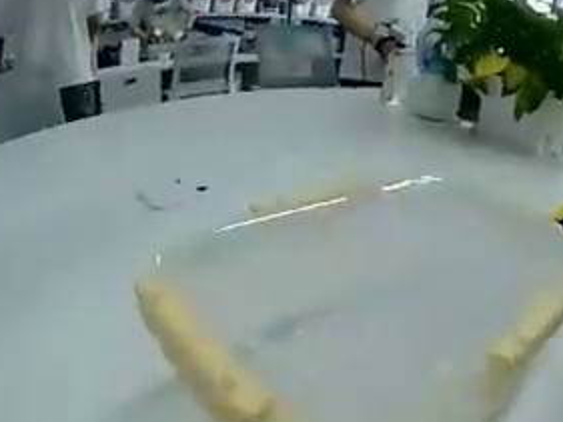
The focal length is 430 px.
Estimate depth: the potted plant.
That's 1.9 ft.
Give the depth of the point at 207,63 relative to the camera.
That's 10.9 ft.
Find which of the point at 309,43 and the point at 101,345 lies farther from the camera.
The point at 309,43 is deeper.
